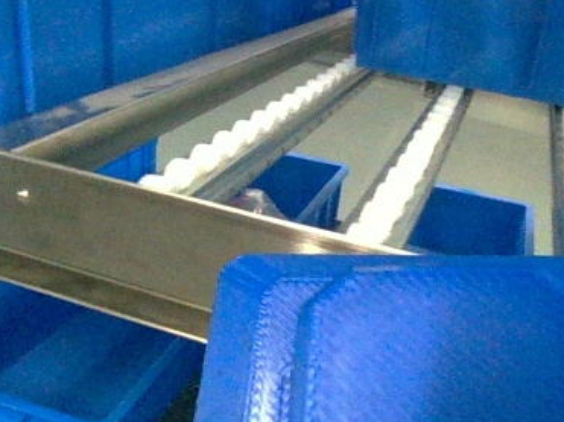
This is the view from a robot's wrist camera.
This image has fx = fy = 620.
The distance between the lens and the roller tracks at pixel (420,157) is 53.6 cm.
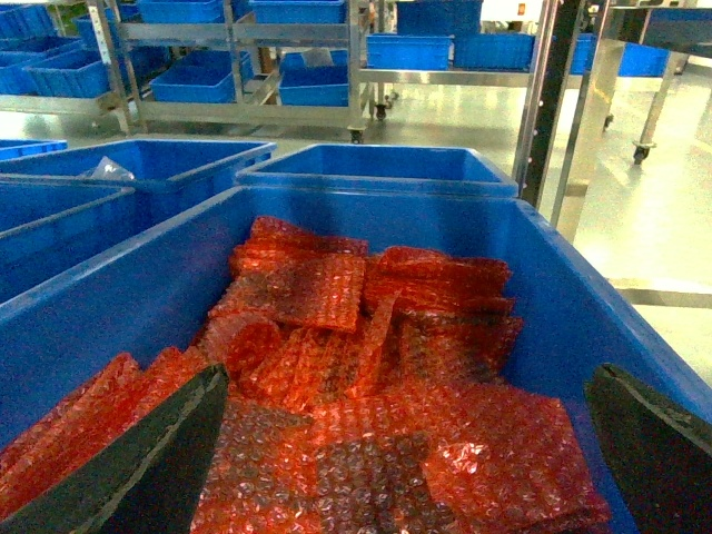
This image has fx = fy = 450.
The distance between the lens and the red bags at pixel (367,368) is 32.5 cm.
